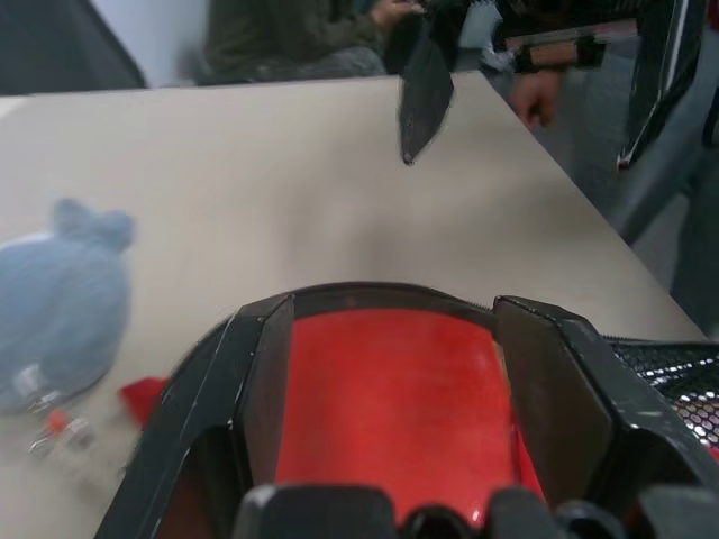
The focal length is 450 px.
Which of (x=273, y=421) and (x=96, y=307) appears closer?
(x=273, y=421)

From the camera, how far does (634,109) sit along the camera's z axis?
121 millimetres

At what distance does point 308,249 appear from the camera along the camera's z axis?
1.037 ft

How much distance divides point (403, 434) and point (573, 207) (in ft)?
0.85

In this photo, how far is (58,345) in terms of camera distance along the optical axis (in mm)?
204

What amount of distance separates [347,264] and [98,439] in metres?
0.17

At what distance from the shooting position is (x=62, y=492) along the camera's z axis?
7.50 inches

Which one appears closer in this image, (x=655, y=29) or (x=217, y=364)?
(x=217, y=364)

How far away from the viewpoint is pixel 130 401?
8.68 inches

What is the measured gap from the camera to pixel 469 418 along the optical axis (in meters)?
0.19

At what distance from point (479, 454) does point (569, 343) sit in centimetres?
12.9

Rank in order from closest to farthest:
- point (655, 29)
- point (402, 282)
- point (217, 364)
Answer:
point (217, 364) < point (655, 29) < point (402, 282)

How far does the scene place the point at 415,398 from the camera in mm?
204

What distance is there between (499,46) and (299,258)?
0.590 feet

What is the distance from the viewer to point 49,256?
0.21 meters

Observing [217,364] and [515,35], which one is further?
[515,35]

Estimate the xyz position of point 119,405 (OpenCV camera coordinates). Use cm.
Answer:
(-12.4, 6.9, 22.5)

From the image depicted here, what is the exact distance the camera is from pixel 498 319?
0.11 metres

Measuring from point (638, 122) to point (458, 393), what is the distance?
132 millimetres

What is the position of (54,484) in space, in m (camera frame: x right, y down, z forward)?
(-0.136, 0.094, 0.194)

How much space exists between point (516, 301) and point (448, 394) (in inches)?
4.69

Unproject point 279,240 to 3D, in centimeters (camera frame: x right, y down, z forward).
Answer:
(-6.0, -2.3, 32.5)

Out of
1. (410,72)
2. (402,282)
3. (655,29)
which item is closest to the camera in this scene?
(655,29)
